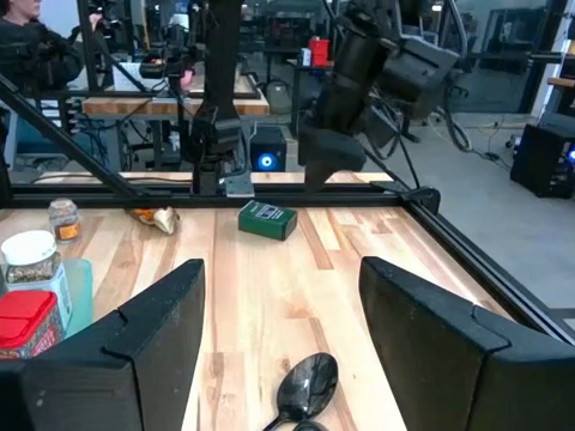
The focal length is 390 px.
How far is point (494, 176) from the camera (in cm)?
341.5
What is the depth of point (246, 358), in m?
0.40
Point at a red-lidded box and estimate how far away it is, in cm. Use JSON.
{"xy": [18, 329], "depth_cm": 30.4}
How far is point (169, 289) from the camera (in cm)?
8.4
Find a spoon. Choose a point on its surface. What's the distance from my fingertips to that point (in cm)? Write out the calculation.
Where the fingertips would meet: pixel (292, 282), depth ≈ 10.9 cm
Spoon: pixel (308, 387), depth ≈ 34.5 cm
Forward = object depth − fingertip depth = 34.5 − 10.9 = 23.6 cm
Right of the fingertips ≈ 3.7 cm
Down from the fingertips ≈ 13.3 cm
Total distance = √(forward² + right² + down²) = √(23.6² + 3.7² + 13.3²) = 27.3 cm
